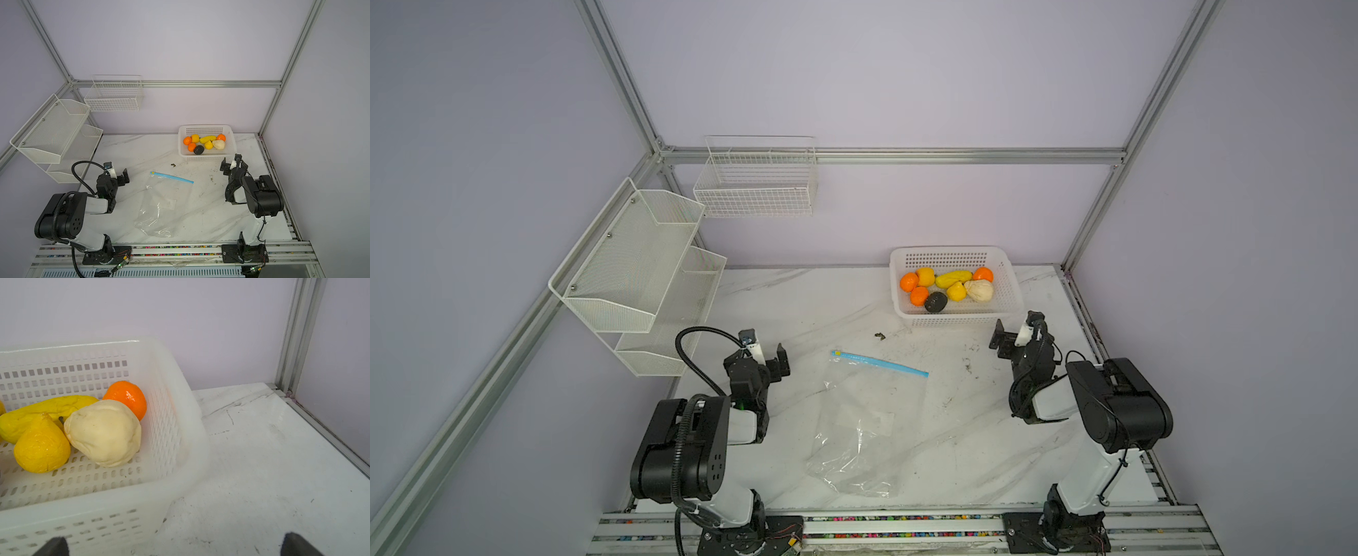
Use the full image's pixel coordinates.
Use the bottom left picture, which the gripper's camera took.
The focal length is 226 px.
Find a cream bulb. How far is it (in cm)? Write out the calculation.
Pixel: (104, 432)
Edge pixels: (82, 408), (131, 457)
Apparent span = √((131 − 82)² + (457 − 408)²) = 69 px
Physical span ≈ 7.0 cm
Depth = focal length × physical span / apparent span = 226 × 7.0 / 69 = 22.9 cm
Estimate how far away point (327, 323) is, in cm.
36.4
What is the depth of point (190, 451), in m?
0.134
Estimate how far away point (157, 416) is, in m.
0.249
